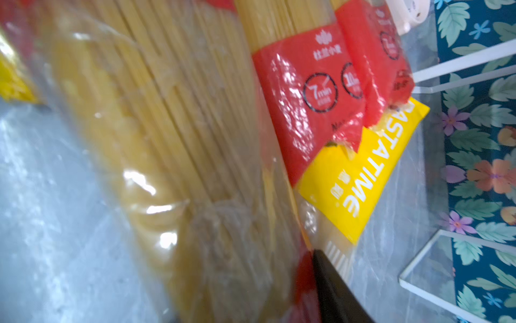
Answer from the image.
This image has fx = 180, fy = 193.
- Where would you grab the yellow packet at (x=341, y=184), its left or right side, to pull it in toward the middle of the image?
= left
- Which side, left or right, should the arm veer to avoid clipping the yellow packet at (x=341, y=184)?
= left
